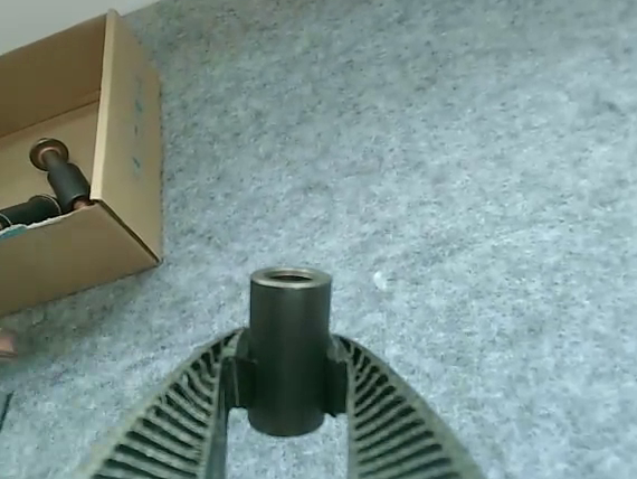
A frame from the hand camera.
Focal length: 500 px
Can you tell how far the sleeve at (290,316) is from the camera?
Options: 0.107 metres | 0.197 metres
0.107 metres
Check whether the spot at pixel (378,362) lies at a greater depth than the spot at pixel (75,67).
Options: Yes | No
No
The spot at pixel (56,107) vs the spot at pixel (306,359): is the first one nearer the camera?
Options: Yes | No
No
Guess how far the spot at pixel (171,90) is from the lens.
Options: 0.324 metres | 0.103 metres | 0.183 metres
0.324 metres
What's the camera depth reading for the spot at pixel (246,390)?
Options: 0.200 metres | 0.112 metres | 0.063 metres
0.112 metres
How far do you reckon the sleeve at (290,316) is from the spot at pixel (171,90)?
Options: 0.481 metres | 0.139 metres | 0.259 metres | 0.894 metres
0.259 metres
